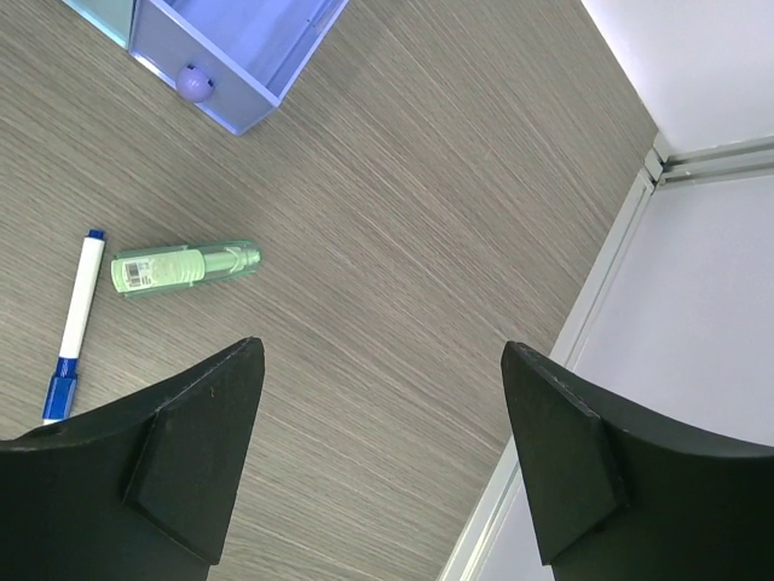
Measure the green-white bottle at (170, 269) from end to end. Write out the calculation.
True size ~ 8.3 cm
Opposite edges: (111, 275), (259, 261)
Size in the image = sqrt((259 - 111)**2 + (275 - 261)**2) = 149 px
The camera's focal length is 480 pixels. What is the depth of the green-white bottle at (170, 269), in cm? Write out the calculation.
Distance = focal length * true size / size in the image = 480 * 8.3 / 149 = 26.7 cm
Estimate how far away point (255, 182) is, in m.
0.31
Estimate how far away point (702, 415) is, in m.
0.42
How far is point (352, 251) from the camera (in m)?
0.35
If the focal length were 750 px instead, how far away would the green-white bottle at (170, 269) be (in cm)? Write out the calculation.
Distance = focal length * true size / size in the image = 750 * 8.3 / 149 = 41.8 cm
